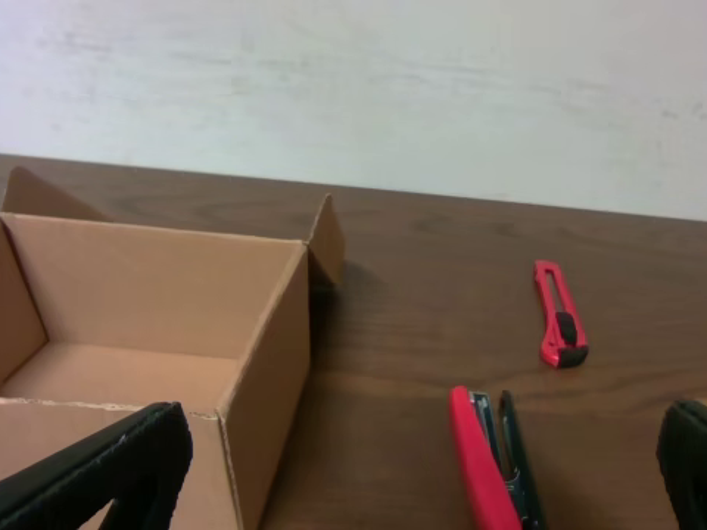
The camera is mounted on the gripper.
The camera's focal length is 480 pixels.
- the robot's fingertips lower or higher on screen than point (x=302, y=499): Higher
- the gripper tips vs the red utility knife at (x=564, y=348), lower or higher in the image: Lower
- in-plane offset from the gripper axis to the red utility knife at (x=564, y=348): Right 4.4 inches / down 5.5 inches
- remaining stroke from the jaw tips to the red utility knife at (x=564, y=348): 9.2 inches
